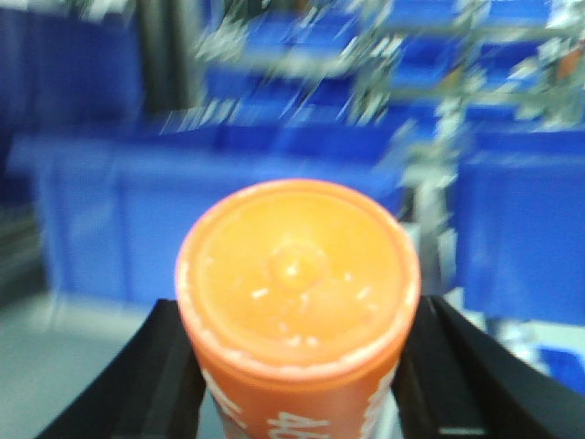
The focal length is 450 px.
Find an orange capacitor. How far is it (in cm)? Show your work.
Position in the image: (299, 283)
Edges: (178, 309), (417, 309)
Apparent size = 417 - 178 = 239 px
Physical size: about 4.3 cm
Depth = focal length * physical size / apparent size = 450 * 4.3 / 239 = 8.1 cm
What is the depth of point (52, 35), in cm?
68.5
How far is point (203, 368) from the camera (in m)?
0.087
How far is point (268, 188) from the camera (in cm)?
9.6
